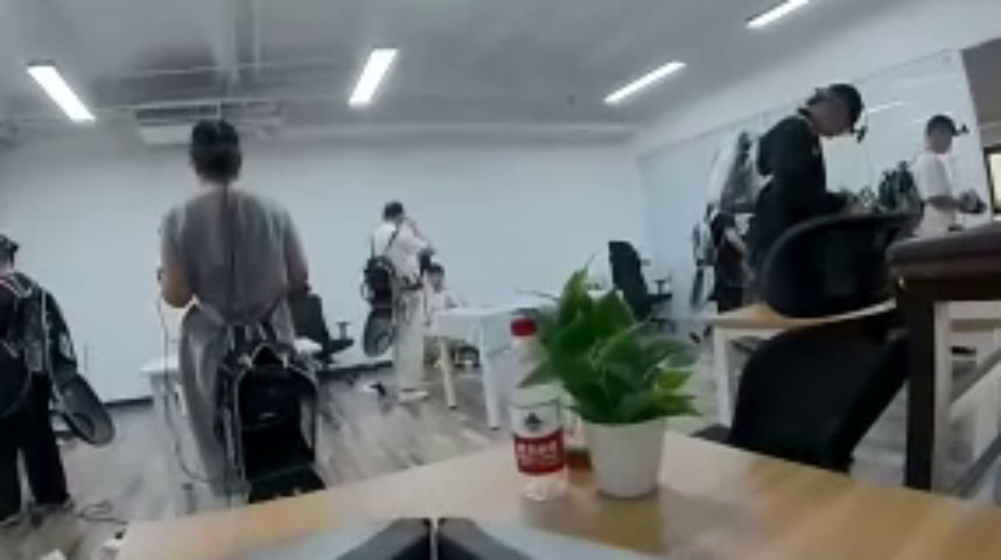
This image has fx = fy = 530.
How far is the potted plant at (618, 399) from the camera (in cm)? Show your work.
Actual span ≈ 18.5 cm
Opposite edges: (539, 336), (662, 434)
Apparent span = sqrt((662 - 539)^2 + (434 - 336)^2) = 157 px
Depth = focal length * actual span / apparent span = 530 * 18.5 / 157 = 62.5 cm
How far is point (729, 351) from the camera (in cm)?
176.9
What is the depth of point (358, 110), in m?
5.837
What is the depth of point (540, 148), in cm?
643.4
